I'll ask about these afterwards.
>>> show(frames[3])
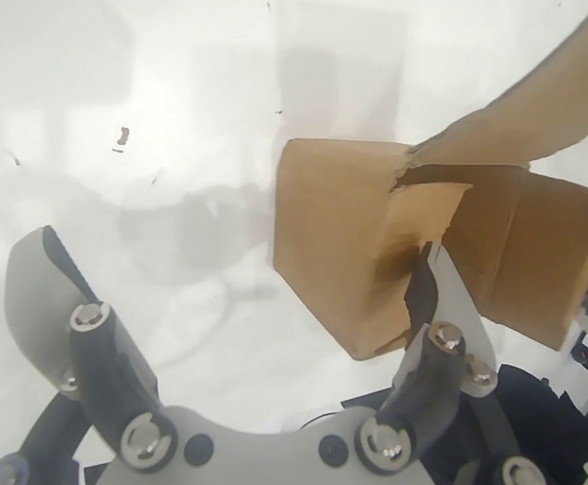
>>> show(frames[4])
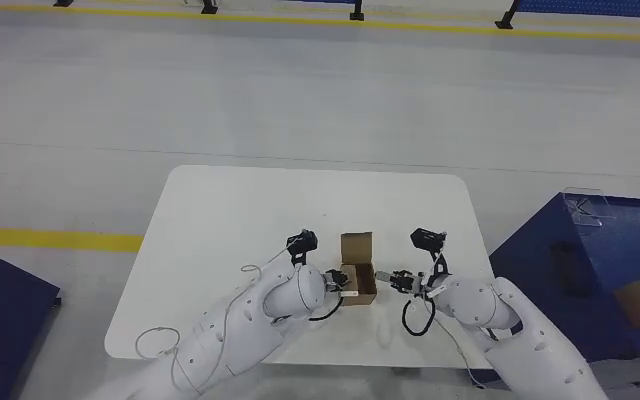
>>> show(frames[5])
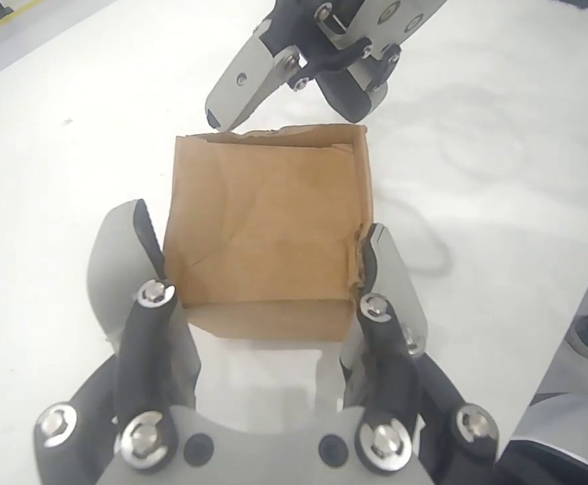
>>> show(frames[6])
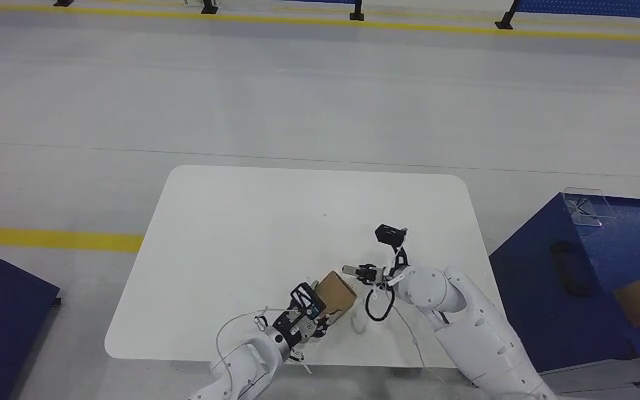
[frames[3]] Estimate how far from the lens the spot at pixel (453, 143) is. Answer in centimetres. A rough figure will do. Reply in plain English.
The depth at the spot at pixel (453, 143) is 10cm.

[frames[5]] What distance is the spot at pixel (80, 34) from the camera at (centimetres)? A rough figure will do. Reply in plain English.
Seen from the camera, the spot at pixel (80, 34) lies at a depth of 36cm.

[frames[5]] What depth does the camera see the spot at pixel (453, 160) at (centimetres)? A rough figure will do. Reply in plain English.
The camera sees the spot at pixel (453, 160) at a depth of 24cm.

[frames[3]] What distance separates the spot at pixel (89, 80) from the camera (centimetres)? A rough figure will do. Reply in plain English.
The estimated depth of the spot at pixel (89, 80) from the camera is 12cm.

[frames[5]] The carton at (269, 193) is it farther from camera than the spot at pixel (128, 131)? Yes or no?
no

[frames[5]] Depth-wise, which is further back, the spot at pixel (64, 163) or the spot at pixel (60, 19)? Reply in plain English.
Of the spot at pixel (64, 163) and the spot at pixel (60, 19), the camera is farther from the spot at pixel (60, 19).

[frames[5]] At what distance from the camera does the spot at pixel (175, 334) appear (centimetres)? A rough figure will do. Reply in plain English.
The estimated depth of the spot at pixel (175, 334) from the camera is 8cm.

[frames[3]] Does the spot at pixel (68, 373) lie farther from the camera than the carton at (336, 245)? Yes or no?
no

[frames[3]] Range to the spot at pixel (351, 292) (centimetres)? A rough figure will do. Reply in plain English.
From the lens, the spot at pixel (351, 292) is about 13cm away.

